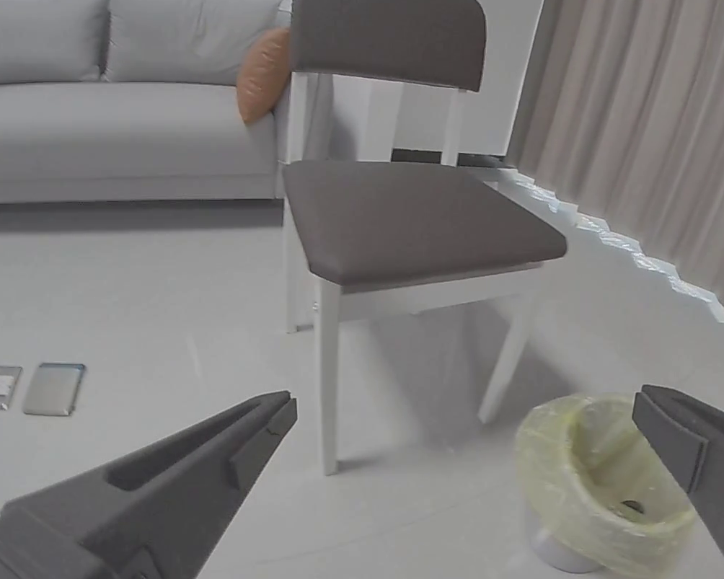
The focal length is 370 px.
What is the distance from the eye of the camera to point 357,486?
25.18 inches

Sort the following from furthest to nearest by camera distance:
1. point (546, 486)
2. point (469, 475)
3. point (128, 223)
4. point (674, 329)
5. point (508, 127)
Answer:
point (508, 127), point (128, 223), point (674, 329), point (469, 475), point (546, 486)

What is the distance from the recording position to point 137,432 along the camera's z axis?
0.67 metres

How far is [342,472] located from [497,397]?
31.9 cm

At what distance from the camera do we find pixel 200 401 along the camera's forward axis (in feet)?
2.46

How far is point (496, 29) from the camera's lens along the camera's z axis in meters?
1.72

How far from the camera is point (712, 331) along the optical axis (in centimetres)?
98.9

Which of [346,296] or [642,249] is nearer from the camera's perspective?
[346,296]

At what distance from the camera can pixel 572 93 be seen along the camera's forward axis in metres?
1.61

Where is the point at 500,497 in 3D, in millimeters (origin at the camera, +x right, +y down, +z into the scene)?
(227, 386, 615)

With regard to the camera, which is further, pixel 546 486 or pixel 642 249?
pixel 642 249

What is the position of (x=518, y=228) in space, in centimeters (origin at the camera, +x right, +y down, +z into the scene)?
(22.4, -8.5, 50.4)

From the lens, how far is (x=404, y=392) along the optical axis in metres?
0.82

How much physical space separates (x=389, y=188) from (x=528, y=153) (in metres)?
1.88

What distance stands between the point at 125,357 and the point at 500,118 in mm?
2261

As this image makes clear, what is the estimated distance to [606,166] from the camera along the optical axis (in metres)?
1.51

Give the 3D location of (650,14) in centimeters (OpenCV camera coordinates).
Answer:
(126.8, -122.6, 105.1)

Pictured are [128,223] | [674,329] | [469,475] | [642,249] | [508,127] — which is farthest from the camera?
[508,127]

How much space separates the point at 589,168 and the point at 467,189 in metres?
1.47

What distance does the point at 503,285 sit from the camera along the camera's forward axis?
516mm

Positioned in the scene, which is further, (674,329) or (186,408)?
(674,329)

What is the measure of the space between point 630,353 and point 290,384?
92.1 centimetres

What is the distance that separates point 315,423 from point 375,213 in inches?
17.70
